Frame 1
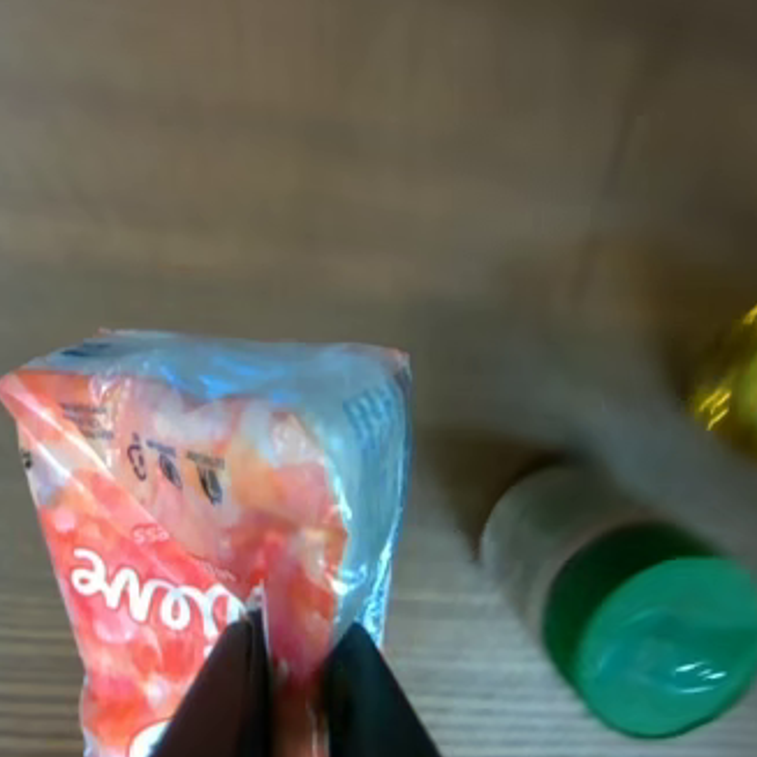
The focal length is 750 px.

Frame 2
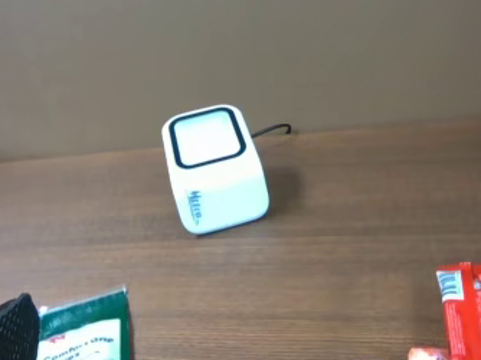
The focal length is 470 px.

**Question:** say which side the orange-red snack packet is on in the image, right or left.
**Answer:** Right.

